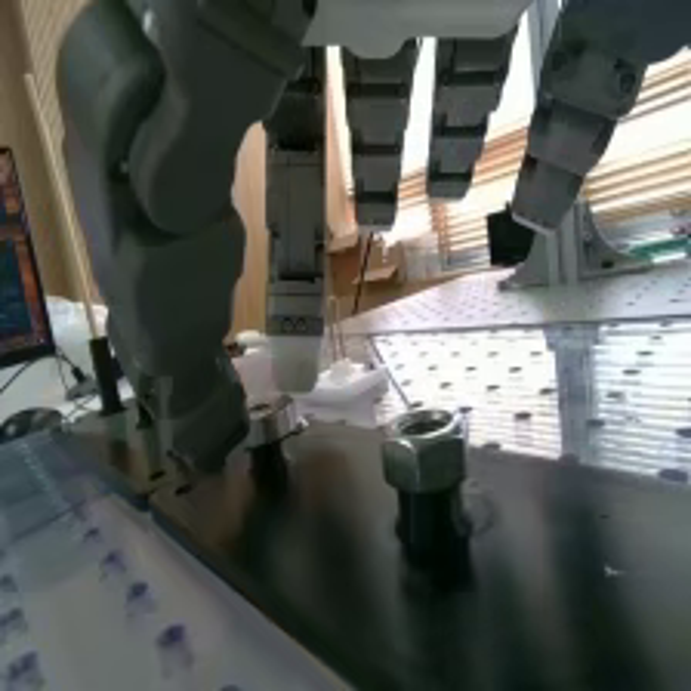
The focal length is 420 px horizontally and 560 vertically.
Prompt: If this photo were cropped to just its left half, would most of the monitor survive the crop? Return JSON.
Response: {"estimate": "yes"}

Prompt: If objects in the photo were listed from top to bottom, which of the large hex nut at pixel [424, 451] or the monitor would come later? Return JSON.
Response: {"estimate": "the large hex nut"}

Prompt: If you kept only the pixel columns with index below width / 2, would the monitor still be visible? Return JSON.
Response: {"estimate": "yes"}

